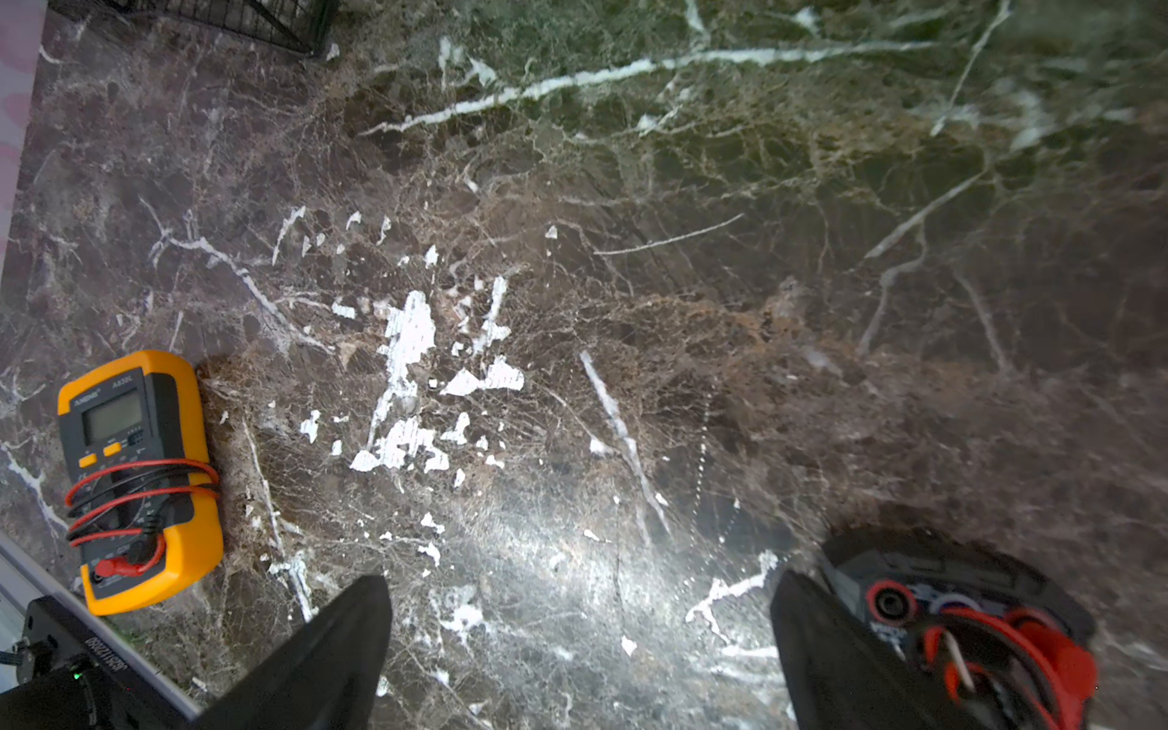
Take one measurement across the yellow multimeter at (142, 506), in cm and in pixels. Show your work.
Actual size: about 14.4 cm
Opposite edges: (110, 363), (163, 599)
Size in the image = sqrt((163 - 110)^2 + (599 - 363)^2) = 242 px
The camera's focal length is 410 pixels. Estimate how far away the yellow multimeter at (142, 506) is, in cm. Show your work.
Distance from the camera = focal length * actual size / size in the image = 410 * 14.4 / 242 = 24.4 cm
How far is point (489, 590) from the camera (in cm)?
20.9
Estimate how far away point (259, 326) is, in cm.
26.9
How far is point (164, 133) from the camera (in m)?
0.307
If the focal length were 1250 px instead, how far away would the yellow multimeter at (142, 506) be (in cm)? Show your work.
Distance from the camera = focal length * actual size / size in the image = 1250 * 14.4 / 242 = 74.4 cm
